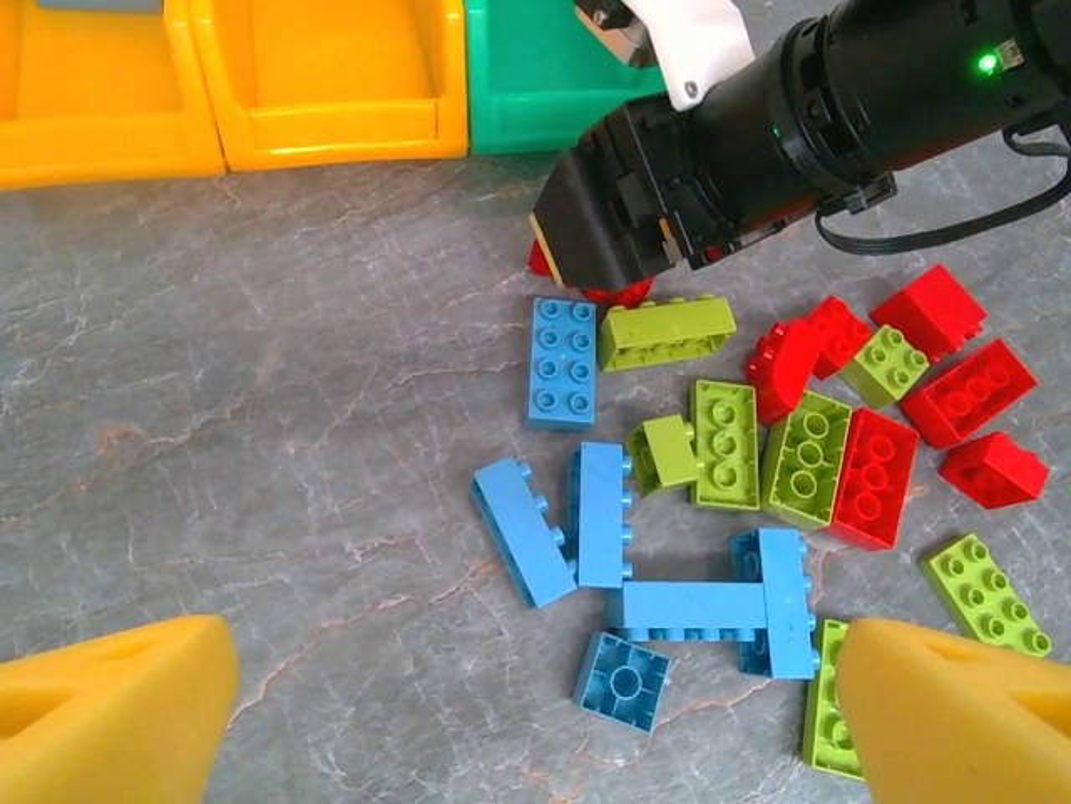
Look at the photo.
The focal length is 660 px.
- which direction does the green brick at (805, 443) need to be dragged to reach the lime green lego at (983, 603), right or left?
- right
- vertically in the picture, does the lime green lego at (983, 603) go down or up to reach the green brick at (805, 443)?
- up
- In image coordinates, is the blue brick at (529, 545) located right or left of the lime green lego at (983, 603)?
- left
- Is the blue brick at (529, 545) slimmer than 1 centimeter?
- no
